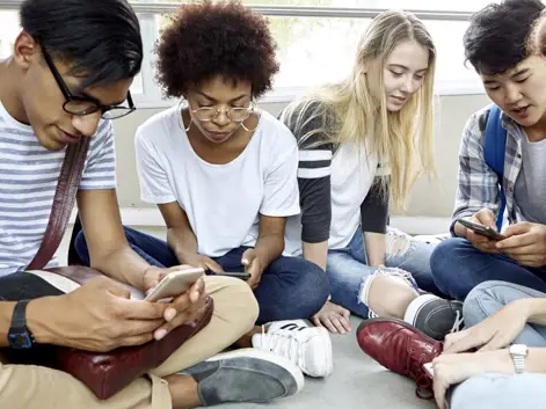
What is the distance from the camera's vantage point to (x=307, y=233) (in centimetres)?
176

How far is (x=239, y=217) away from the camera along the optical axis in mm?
1658

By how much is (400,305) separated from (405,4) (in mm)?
1869

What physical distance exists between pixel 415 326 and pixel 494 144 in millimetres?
527

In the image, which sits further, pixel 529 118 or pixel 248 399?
pixel 529 118

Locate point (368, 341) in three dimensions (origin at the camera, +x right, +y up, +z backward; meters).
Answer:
(0.21, -0.30, -1.34)

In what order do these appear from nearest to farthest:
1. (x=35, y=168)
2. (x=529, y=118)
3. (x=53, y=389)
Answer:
(x=53, y=389)
(x=35, y=168)
(x=529, y=118)

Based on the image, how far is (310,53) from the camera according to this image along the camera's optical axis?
3035mm

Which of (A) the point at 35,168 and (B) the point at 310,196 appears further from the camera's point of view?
(B) the point at 310,196

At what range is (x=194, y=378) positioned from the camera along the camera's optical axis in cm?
124

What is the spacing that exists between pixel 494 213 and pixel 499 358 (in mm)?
827

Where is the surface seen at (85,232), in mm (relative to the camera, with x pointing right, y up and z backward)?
(-407, -61, -1375)

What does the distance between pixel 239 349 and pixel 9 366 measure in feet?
1.67

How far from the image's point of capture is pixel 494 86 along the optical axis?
1.48 metres

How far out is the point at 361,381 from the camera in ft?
4.47

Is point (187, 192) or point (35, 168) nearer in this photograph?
point (35, 168)

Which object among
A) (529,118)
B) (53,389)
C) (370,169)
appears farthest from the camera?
(370,169)

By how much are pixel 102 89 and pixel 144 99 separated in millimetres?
1896

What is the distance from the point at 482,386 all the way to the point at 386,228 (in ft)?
3.81

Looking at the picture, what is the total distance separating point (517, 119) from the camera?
1523mm

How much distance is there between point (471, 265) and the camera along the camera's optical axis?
154 centimetres

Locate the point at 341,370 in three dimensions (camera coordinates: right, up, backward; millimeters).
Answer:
(159, -384, -1431)

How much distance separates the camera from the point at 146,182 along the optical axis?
166cm
